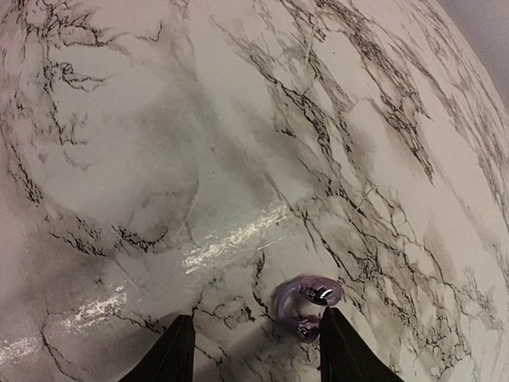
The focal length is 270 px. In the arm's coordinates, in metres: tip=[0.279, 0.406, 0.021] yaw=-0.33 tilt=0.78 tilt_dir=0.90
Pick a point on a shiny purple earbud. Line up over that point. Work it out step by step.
Shiny purple earbud: at (322, 290)
Going straight down, the gripper lands at: (242, 322)
Gap right in the picture ~ 0.033 m
Gap up in the picture ~ 0.012 m
Picture right, in the arm's axes = (cos(yaw), sin(yaw)) = (cos(-0.33), sin(-0.33)) = (0.946, -0.324)
Picture up, in the arm's axes = (-sin(yaw), cos(yaw)) = (0.324, 0.946)
Move = gap right * picture right + gap up * picture up = 0.033 * (0.946, -0.324) + 0.012 * (0.324, 0.946) = (0.035, 0.001) m
Goal = tip + move = (0.279, 0.406) + (0.035, 0.001) = (0.314, 0.407) m
Distance to move = sqrt(0.035**2 + 0.001**2) = 0.035 m
Lined up to begin with (within 0.02 m)? 0.035 >= 0.02, so no
